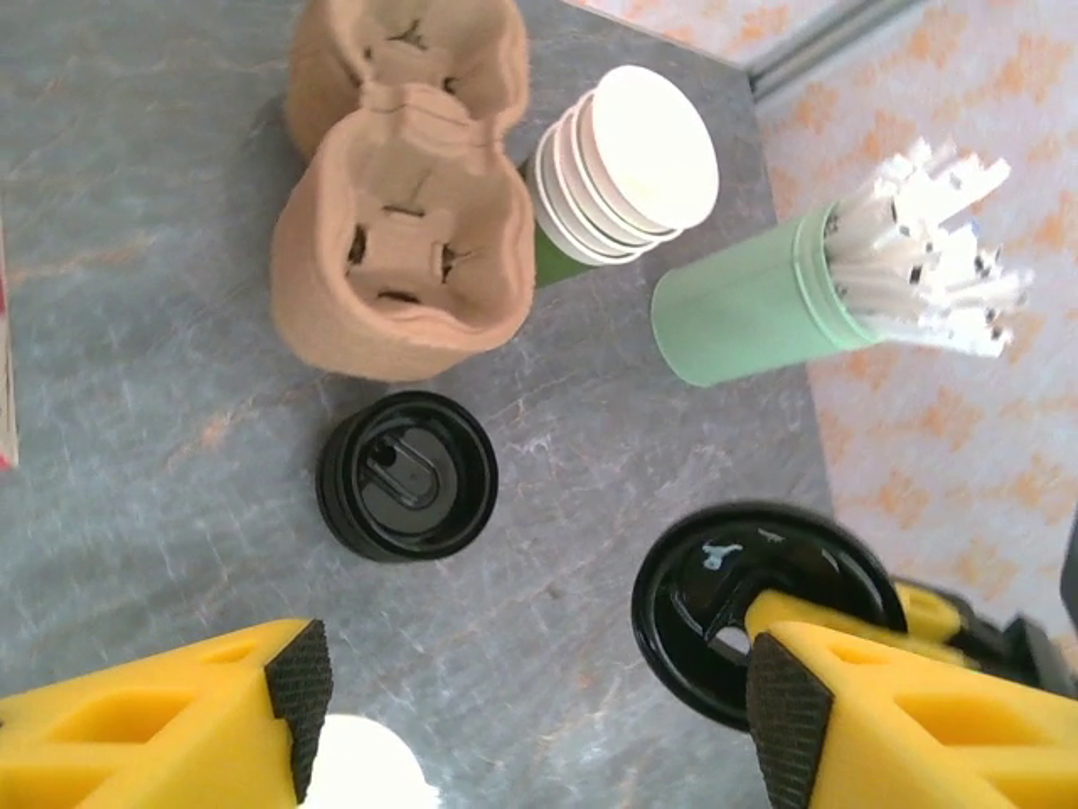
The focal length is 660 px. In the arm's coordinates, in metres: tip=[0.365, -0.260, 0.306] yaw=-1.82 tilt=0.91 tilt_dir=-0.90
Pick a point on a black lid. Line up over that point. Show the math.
Black lid: at (410, 467)
Going straight down, the gripper lands at: (178, 590)
Error right in the picture ≈ 0.101 m
Error up in the picture ≈ 0.063 m
Picture right, in the arm's axes = (cos(yaw), sin(yaw)) = (cos(-1.82), sin(-1.82)) = (-0.247, -0.969)
Picture up, in the arm's axes = (-sin(yaw), cos(yaw)) = (0.969, -0.247)
Move = error right · picture right + error up · picture up = 0.101 · (-0.247, -0.969) + 0.063 · (0.969, -0.247) = (0.036, -0.113) m
New position = tip + move = (0.365, -0.260) + (0.036, -0.113) = (0.401, -0.373) m
Length of the move = √(0.036² + (-0.113)²) = 0.119 m
Lined up before moving (within 0.02 m)? 0.119 ≥ 0.02, so no
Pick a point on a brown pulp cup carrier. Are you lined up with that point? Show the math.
Brown pulp cup carrier: at (406, 235)
Going straight down, the gripper lands at: (178, 590)
Error right in the picture ≈ 0.073 m
Error up in the picture ≈ 0.174 m
Picture right, in the arm's axes = (cos(yaw), sin(yaw)) = (cos(-1.82), sin(-1.82)) = (-0.247, -0.969)
Picture up, in the arm's axes = (-sin(yaw), cos(yaw)) = (0.969, -0.247)
Move = error right · picture right + error up · picture up = 0.073 · (-0.247, -0.969) + 0.174 · (0.969, -0.247) = (0.151, -0.114) m
New position = tip + move = (0.365, -0.260) + (0.151, -0.114) = (0.516, -0.374) m
Length of the move = √(0.151² + (-0.114)²) = 0.189 m
Lined up (within 0.02 m)? 0.189 ≥ 0.02, so no
